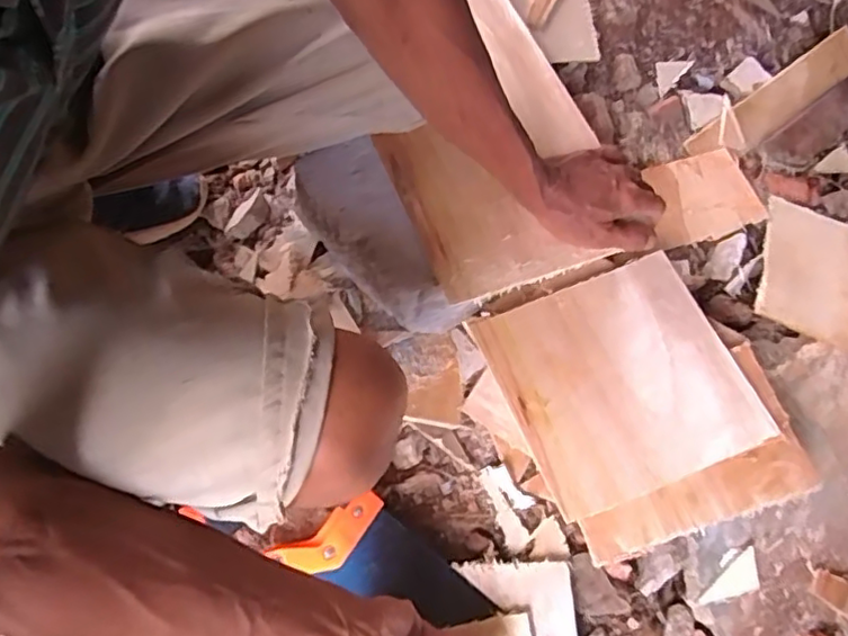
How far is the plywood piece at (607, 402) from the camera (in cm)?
60.9
